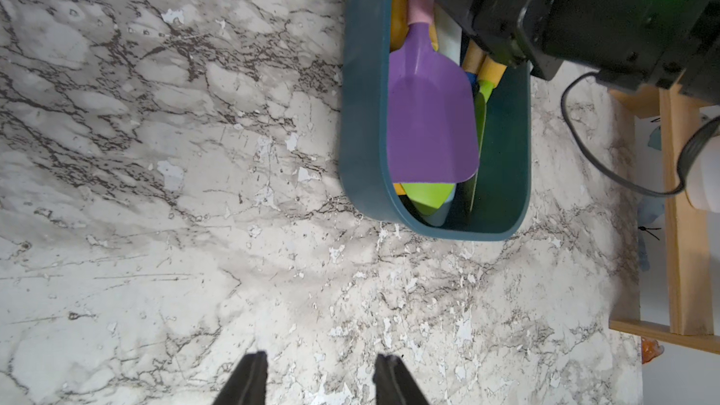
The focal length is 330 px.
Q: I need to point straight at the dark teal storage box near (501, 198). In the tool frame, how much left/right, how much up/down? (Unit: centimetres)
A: Right by 15.5 centimetres, then down by 4.7 centimetres
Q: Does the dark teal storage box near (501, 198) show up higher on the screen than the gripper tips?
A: Yes
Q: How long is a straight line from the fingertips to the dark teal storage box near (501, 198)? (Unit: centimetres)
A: Around 24.3 centimetres
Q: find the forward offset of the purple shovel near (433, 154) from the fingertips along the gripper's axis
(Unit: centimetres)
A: Around 14.1 centimetres
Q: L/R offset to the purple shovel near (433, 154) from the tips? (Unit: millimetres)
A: Right by 76 millimetres
